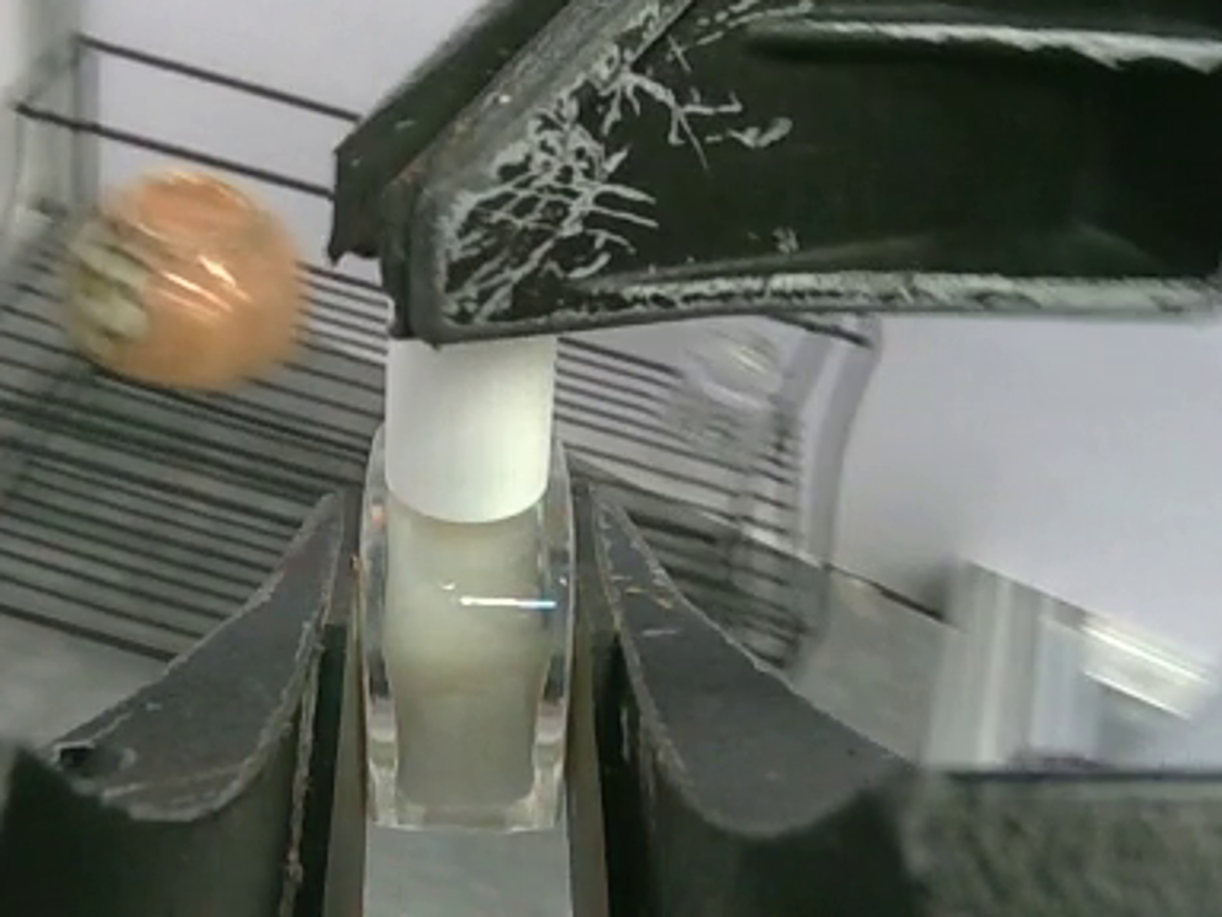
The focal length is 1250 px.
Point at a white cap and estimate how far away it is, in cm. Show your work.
Position in the image: (469, 409)
Opposite edges: (386, 429), (552, 429)
Span in pixels = 552 − 386 = 166 px
Actual span ≈ 1.6 cm
Depth = focal length × actual span ÷ span in pixels = 1250 × 1.6 ÷ 166 = 12.0 cm
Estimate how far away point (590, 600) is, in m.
0.122
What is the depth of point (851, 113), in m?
0.113
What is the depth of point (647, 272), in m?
0.112
